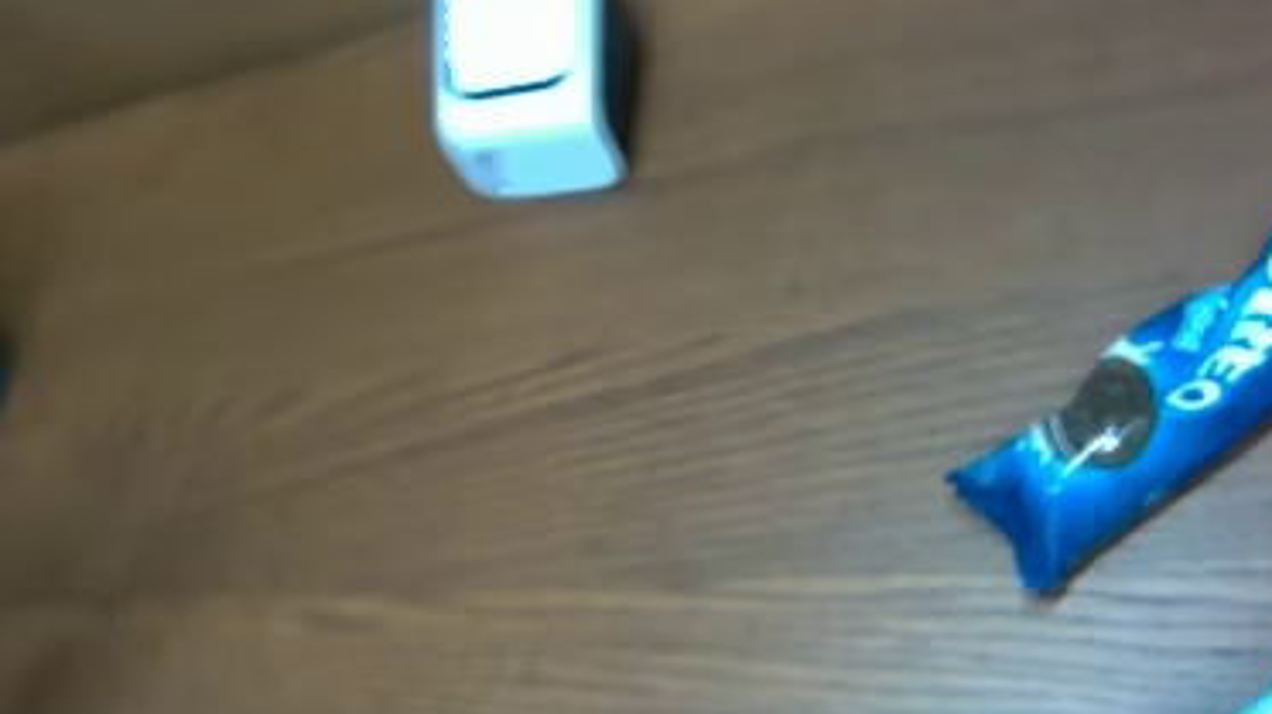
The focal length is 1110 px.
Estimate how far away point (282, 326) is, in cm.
66.8
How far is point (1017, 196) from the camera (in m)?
0.48
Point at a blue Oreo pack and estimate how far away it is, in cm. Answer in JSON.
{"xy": [1188, 384], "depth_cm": 39.4}
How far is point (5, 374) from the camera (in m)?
0.78
